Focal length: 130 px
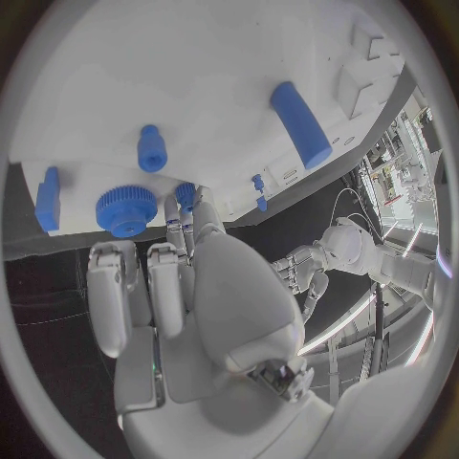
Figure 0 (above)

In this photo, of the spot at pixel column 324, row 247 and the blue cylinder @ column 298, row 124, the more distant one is the spot at pixel column 324, row 247.
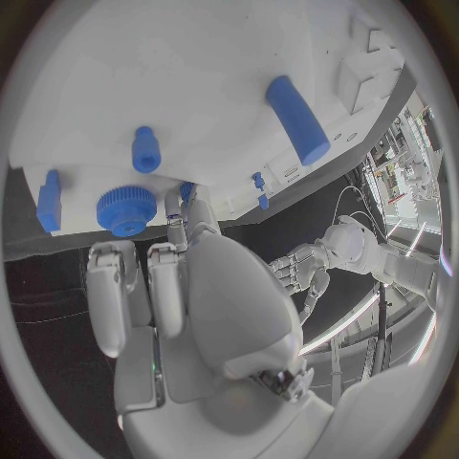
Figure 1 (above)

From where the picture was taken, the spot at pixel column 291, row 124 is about 59 millimetres away.
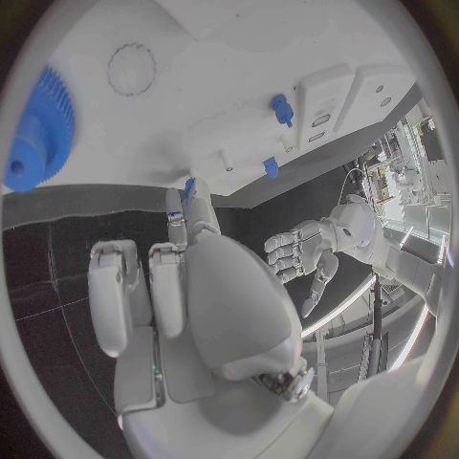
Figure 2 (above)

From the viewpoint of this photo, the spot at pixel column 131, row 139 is 66 millimetres away.
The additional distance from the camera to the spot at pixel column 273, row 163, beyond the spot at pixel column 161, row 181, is 55 millimetres.
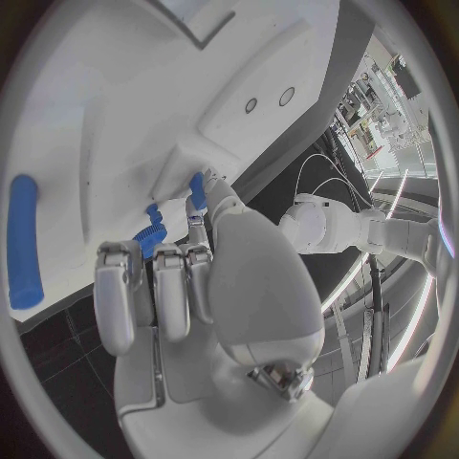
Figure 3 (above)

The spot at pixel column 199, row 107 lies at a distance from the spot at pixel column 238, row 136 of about 60 millimetres.
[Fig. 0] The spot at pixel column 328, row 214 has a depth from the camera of 717 millimetres.
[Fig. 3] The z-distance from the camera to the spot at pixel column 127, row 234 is 134 millimetres.
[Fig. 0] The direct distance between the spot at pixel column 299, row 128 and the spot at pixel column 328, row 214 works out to 934 millimetres.
